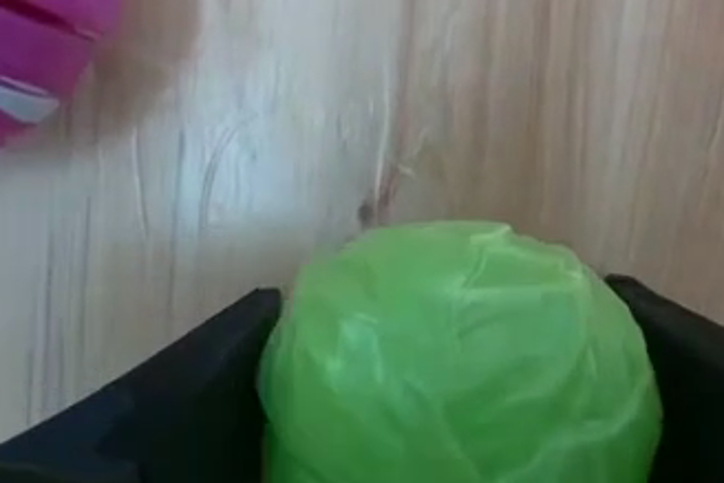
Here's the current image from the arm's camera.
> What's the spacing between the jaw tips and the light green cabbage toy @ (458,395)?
1.5 in.
